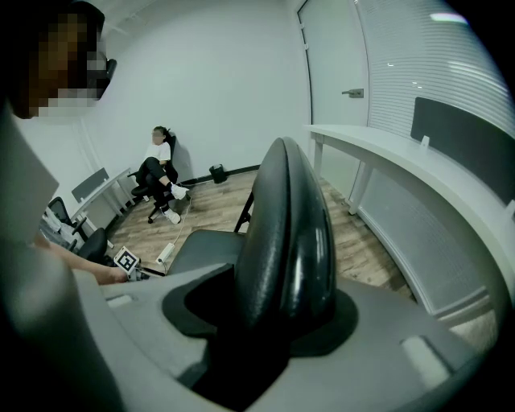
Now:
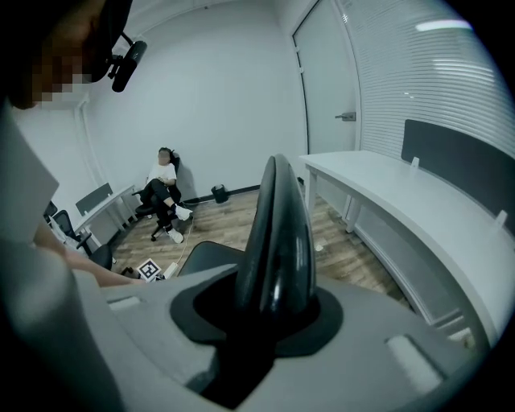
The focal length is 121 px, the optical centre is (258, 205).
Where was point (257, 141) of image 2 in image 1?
[257, 118]
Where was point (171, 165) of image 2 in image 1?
[166, 144]
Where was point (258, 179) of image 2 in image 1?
[259, 159]
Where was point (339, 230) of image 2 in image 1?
[342, 211]
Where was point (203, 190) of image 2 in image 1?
[201, 170]
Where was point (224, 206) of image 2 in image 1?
[222, 186]
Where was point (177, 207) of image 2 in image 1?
[173, 185]
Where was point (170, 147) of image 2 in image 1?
[166, 127]
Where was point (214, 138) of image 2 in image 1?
[212, 115]
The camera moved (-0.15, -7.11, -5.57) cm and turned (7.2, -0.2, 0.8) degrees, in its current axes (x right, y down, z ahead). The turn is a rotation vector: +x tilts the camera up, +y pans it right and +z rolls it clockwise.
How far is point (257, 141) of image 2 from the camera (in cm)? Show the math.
In image 1: (257, 118)
Lens distortion: too large to triangulate
Estimated depth ≈ 169.4 cm
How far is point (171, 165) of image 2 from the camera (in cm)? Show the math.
In image 1: (166, 144)
Lens distortion: too large to triangulate
Estimated depth ≈ 151.3 cm
